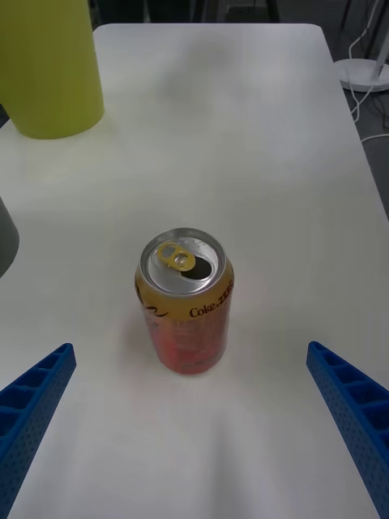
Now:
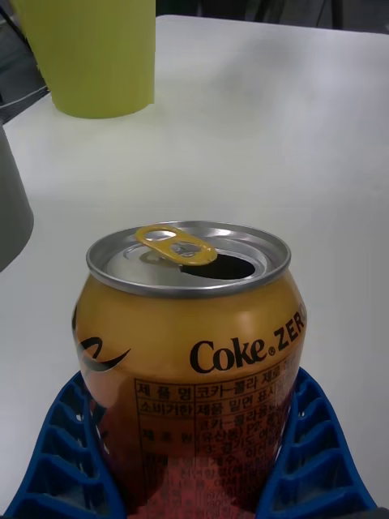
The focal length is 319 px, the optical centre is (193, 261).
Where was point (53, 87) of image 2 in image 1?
[14, 115]
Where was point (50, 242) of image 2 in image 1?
[35, 250]
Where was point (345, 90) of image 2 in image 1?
[271, 84]
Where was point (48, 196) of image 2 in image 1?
[26, 213]
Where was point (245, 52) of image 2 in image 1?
[183, 56]
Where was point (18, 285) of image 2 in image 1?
[15, 287]
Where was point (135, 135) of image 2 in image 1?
[93, 149]
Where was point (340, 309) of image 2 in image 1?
[264, 268]
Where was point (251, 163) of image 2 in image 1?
[193, 161]
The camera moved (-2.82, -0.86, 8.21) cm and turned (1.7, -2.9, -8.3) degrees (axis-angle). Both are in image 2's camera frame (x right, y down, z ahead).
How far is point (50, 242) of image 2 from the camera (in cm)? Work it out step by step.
Match in image 1: (35, 250)
Lens distortion: small
With the camera's turn undone = (35, 250) rotated by (-1.7, 2.9, 8.3) degrees = (57, 239)
Parallax in x = 57 − 50 = 7 px, too small to triangulate
Estimated depth ≈ 30.2 cm
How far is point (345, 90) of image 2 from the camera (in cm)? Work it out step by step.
Match in image 1: (271, 84)
Lens distortion: small
With the camera's turn undone = (271, 84) rotated by (-1.7, 2.9, 8.3) degrees = (311, 108)
Parallax in x = 311 − 345 = -34 px
Pixels from centre = 311 − 193 = 118 px
Depth = (focal length × move right − pixels from centre × move ahead) / parallax = (319 × (-2.82) − 118 × 8.21) / (-34) = (-899.58 − 968.78) / (-34) = -1868.36 / (-34) = 55.0 cm
